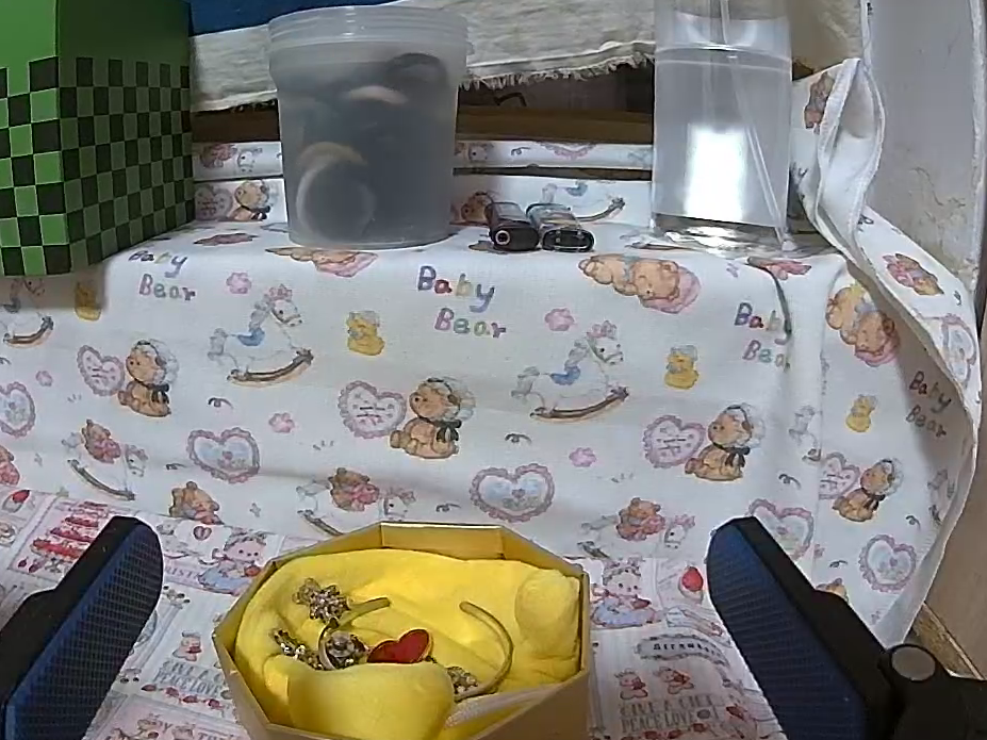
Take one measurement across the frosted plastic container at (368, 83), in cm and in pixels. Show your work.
Physical size ≈ 7.9 cm
Edges: (280, 127), (455, 127)
Apparent size = 455 − 280 = 175 px
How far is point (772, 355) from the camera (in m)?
0.257
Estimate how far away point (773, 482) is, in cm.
25.7
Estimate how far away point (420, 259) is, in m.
0.265
